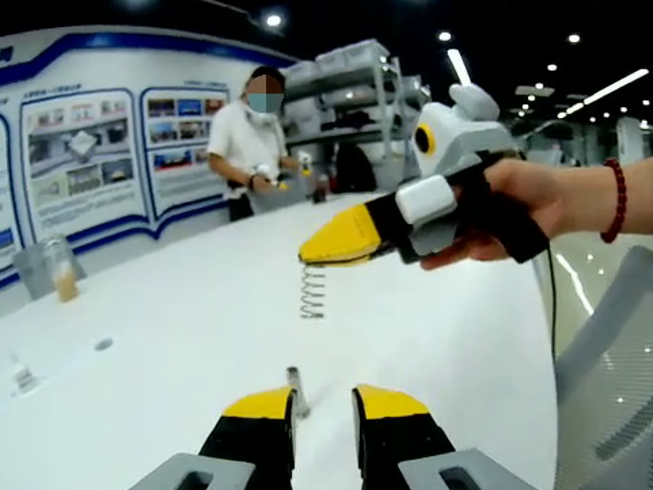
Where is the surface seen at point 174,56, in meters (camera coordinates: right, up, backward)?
(-1.321, 1.683, -1.873)

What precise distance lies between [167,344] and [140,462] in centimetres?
22.0

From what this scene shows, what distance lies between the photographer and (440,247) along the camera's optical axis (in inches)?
6.96

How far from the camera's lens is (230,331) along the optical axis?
0.40m

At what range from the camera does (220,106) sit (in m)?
2.40

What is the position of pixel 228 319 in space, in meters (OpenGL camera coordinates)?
(-0.157, -0.120, -0.433)

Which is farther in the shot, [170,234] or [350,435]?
[170,234]

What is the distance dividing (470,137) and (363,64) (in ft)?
7.80

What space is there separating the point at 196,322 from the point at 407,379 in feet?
1.12

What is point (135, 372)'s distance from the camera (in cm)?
29.8

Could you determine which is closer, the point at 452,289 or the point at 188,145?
the point at 452,289

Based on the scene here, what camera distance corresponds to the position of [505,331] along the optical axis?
30.9 centimetres

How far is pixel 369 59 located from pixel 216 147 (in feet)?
5.00

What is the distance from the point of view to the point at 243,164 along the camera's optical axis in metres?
1.51

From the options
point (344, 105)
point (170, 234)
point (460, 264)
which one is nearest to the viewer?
point (460, 264)

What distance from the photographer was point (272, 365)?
31.6 centimetres

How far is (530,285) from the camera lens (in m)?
0.41

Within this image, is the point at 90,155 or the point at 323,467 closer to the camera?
the point at 323,467

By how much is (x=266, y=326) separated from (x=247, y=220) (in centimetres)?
100.0

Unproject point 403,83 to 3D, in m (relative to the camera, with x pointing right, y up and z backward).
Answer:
(0.973, 2.012, -3.089)

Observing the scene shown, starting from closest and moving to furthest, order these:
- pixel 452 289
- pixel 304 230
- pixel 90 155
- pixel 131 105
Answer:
pixel 452 289
pixel 304 230
pixel 90 155
pixel 131 105

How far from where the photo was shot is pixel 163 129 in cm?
194.9

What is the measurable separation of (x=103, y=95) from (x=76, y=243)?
1.11 meters
